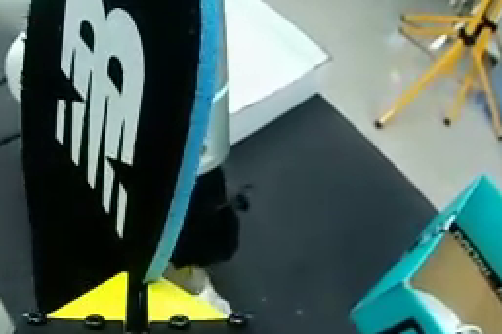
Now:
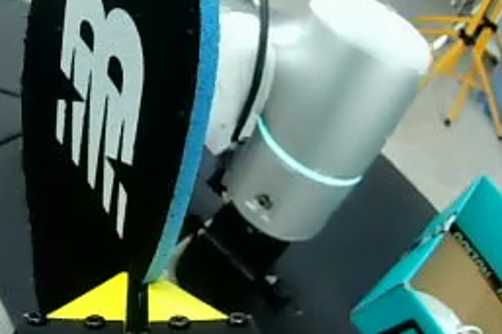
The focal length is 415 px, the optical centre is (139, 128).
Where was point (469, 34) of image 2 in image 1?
[469, 33]
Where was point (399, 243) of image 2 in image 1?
[398, 242]
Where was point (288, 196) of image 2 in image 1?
moved
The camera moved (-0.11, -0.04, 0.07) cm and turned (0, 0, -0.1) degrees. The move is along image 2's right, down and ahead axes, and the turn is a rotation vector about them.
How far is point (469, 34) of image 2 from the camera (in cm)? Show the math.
Same point in image 1: (469, 33)
Lens distortion: too large to triangulate
Depth by eye ≈ 151.3 cm
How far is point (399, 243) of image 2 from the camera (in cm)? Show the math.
Same point in image 1: (398, 242)
Lens distortion: too large to triangulate
Depth by eye ≈ 59.4 cm
